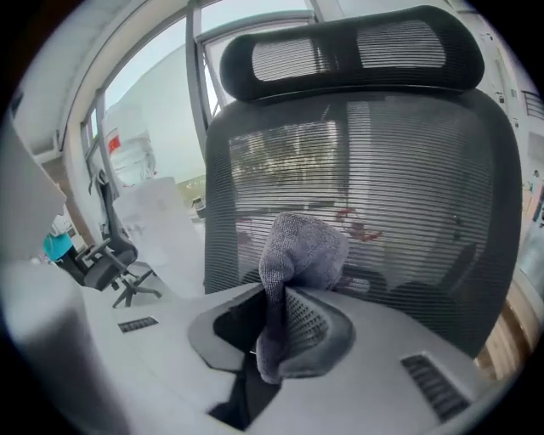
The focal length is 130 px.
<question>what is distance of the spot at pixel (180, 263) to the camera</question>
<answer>roughly 66.5 cm</answer>
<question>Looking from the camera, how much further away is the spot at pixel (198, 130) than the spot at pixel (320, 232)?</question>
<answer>roughly 65.5 cm</answer>
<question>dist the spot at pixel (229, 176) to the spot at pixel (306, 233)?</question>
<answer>roughly 17.3 cm</answer>
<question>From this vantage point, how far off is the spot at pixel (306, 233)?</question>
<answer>roughly 10.1 cm</answer>
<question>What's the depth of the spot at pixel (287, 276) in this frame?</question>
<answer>roughly 9.5 cm</answer>
